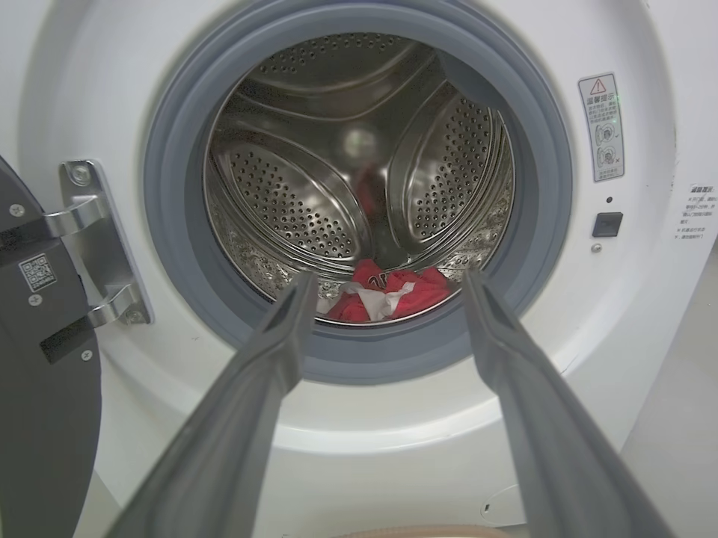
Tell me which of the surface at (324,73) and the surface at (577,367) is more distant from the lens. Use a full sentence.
Of the surface at (324,73) and the surface at (577,367), the one sitting further away is the surface at (324,73).
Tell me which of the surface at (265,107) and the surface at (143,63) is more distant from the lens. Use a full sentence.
Of the surface at (265,107) and the surface at (143,63), the one sitting further away is the surface at (265,107).
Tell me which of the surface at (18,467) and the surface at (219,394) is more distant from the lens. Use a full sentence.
Of the surface at (18,467) and the surface at (219,394), the one sitting further away is the surface at (18,467).
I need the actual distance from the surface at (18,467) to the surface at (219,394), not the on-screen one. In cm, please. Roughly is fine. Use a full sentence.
The distance separating the surface at (18,467) and the surface at (219,394) is roughly 28 centimetres.
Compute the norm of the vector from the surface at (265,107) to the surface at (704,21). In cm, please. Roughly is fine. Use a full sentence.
The distance of the surface at (265,107) from the surface at (704,21) is about 56 centimetres.
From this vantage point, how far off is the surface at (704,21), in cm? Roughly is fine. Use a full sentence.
The distance from the camera to the surface at (704,21) is 20 centimetres.
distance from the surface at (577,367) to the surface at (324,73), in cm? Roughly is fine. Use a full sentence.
A straight line from the surface at (577,367) to the surface at (324,73) would be 54 centimetres long.
